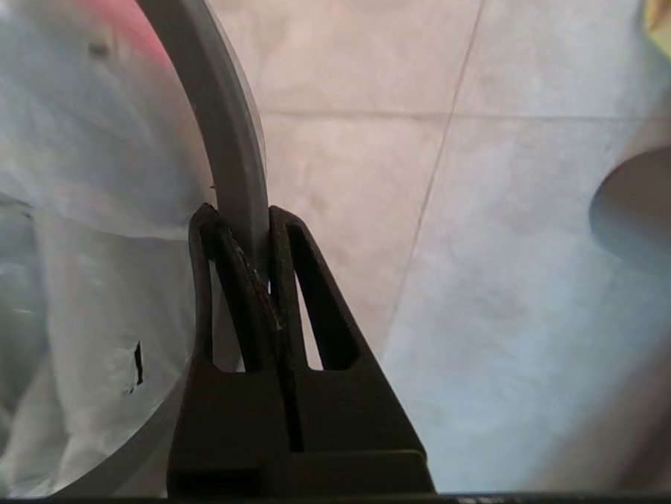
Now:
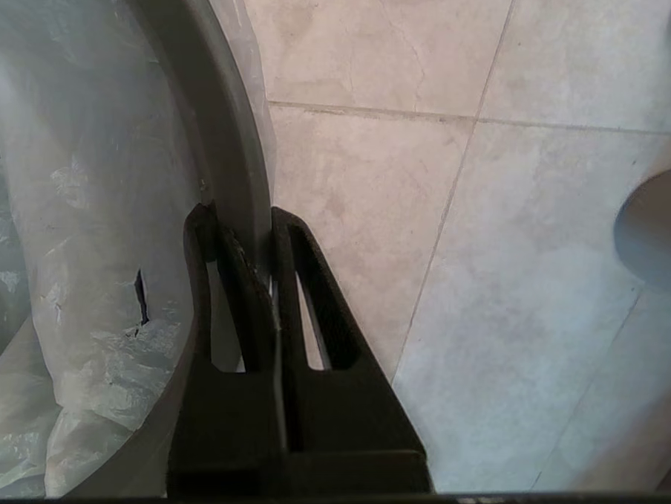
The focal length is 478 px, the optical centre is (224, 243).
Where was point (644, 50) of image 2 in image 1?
[613, 43]
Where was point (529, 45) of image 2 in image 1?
[500, 44]
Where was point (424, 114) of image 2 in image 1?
[399, 113]
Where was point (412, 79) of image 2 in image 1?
[386, 81]
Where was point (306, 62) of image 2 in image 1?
[283, 71]
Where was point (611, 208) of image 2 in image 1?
[586, 192]
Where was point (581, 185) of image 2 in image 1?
[556, 172]
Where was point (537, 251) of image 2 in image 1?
[516, 236]
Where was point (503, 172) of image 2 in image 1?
[479, 164]
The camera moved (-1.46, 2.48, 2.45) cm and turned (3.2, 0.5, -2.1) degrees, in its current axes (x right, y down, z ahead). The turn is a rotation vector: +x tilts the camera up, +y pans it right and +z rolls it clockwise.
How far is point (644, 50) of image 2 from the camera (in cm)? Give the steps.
In image 1: (613, 43)
Lens distortion: small
Corrected for the turn = (613, 43) rotated by (-3.2, -0.5, 2.1) degrees = (605, 89)
Parallax in x = 605 - 644 = -39 px
Pixels from centre = 605 - 224 = 381 px
Depth = (focal length * move right - pixels from centre * move ahead) / parallax = (478 * (-1.46) - 381 * 2.45) / (-39) = (-697.88 - 933.45) / (-39) = -1631.33 / (-39) = 41.8 cm
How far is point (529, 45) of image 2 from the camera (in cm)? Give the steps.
In image 1: (500, 44)
Lens distortion: small
Corrected for the turn = (500, 44) rotated by (-3.2, -0.5, 2.1) degrees = (495, 85)
Parallax in y = 85 - 45 = 40 px
Pixels from centre = 85 - 243 = -158 px
Depth = (focal length * move down - pixels from centre * move ahead) / parallax = (478 * 2.48 - (-158) * 2.45) / 40 = (1185.44 - (-387.1)) / 40 = 1572.54 / 40 = 39.3 cm
